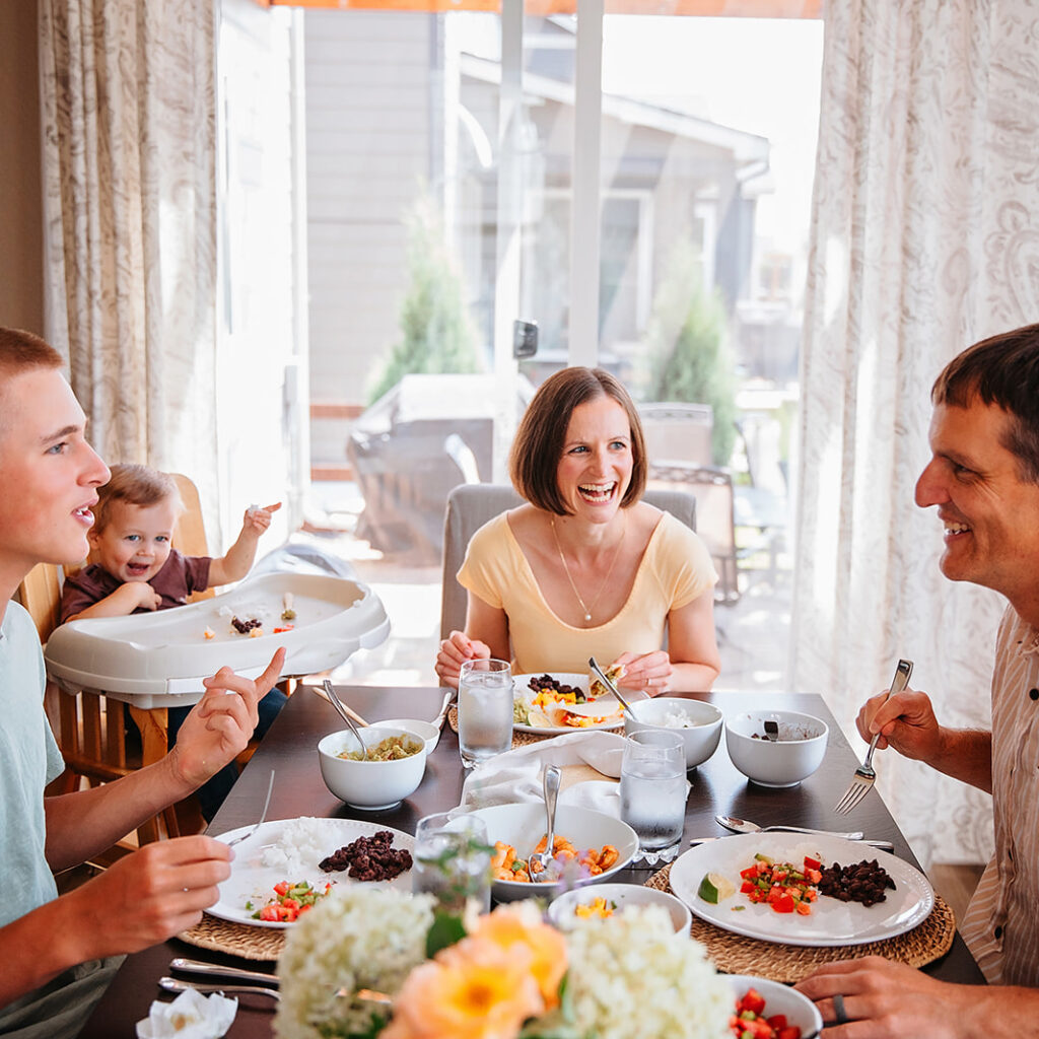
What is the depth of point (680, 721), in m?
1.711
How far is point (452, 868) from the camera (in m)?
0.796
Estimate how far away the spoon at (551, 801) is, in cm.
131.9
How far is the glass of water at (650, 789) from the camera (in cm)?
136.5
